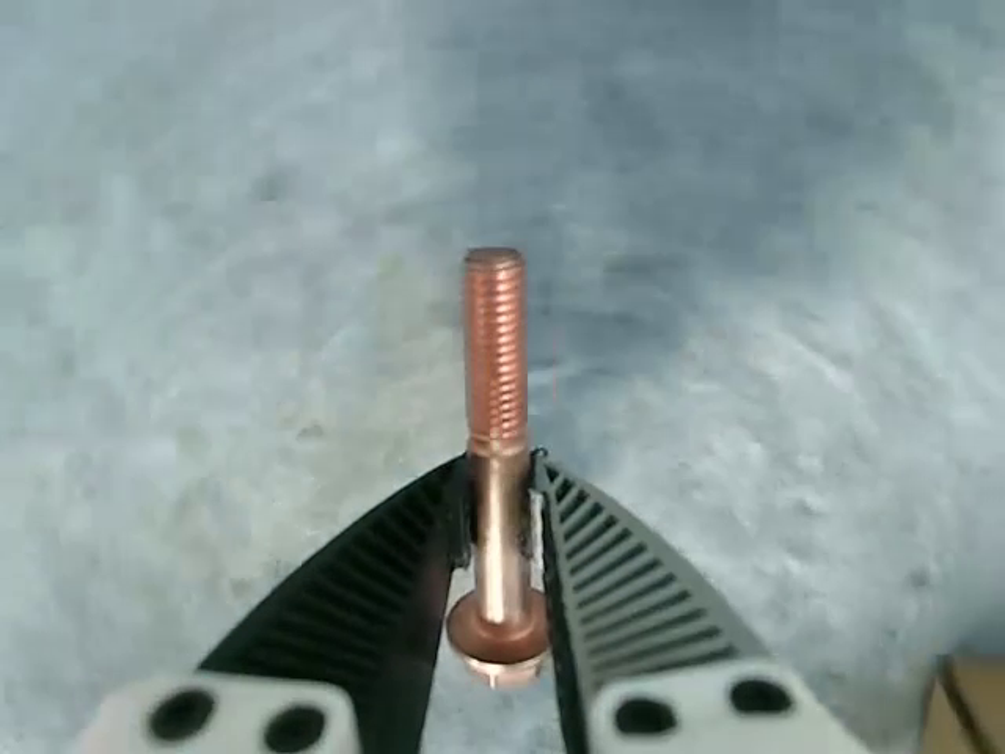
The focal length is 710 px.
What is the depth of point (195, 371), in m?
0.14
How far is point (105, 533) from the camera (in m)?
0.15
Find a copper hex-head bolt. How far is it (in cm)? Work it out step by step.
Pixel: (497, 627)
Edge pixels: (497, 248), (497, 685)
Span in pixels = 685 − 248 = 437 px
True span ≈ 7.7 cm
Depth = focal length × true span ÷ span in pixels = 710 × 7.7 ÷ 437 = 12.5 cm
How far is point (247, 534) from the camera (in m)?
0.15
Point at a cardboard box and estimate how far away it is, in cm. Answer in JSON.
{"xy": [964, 723], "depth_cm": 14.2}
